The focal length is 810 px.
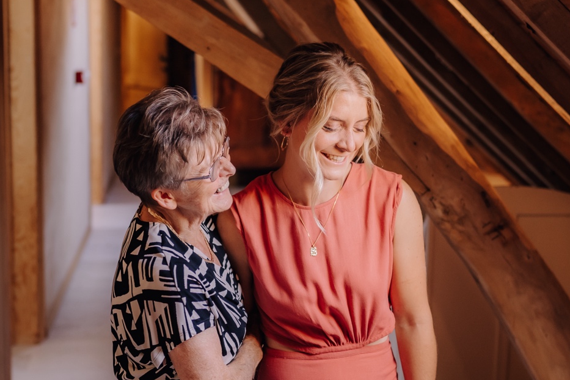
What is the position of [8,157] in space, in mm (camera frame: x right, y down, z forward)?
(-1492, -177, 4374)

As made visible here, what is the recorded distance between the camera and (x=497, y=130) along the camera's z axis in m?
3.49

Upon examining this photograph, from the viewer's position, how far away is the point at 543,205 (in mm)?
3384

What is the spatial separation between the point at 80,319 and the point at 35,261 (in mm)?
711

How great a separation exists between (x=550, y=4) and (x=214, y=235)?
0.91m

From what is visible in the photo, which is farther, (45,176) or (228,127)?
(228,127)

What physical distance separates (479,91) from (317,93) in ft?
5.44

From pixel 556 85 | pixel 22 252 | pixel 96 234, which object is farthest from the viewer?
pixel 96 234

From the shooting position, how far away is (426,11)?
111 inches

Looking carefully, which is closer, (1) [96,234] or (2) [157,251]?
(2) [157,251]

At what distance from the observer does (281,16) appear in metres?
2.45

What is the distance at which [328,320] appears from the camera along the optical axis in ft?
5.61

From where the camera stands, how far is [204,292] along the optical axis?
154 centimetres

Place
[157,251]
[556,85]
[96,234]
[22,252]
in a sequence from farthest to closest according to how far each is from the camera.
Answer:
[96,234] → [22,252] → [556,85] → [157,251]

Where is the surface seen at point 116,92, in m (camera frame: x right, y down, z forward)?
(-2.15, -1.25, 10.42)

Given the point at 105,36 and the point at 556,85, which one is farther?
the point at 105,36

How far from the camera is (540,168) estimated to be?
148 inches

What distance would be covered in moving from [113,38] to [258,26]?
535cm

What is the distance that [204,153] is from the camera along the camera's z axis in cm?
156

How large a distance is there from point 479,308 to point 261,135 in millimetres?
5743

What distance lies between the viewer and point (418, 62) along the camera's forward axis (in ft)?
12.6

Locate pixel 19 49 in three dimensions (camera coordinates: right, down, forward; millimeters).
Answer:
(-1411, -744, 4312)

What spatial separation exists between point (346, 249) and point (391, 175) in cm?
21
